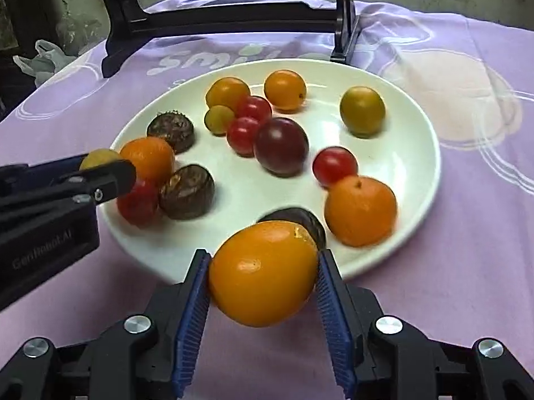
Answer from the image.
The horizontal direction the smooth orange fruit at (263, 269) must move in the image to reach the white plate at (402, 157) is right.
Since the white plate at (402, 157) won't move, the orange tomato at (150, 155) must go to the right in the image to meet it.
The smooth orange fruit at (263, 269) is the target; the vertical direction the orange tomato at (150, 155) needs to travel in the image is down.
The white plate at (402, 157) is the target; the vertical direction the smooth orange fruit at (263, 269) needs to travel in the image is up.
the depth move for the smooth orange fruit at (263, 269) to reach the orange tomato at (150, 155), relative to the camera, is farther
